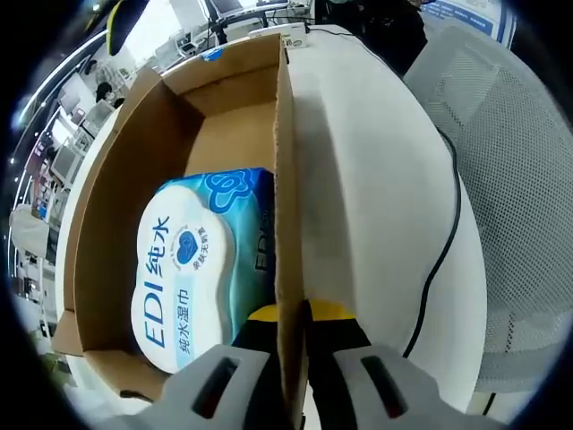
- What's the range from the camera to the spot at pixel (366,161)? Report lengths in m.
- It's roughly 0.154 m from the lens.
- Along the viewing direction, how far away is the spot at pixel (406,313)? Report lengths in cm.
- 10.6 cm, roughly.
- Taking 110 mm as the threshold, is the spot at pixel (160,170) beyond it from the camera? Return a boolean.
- true
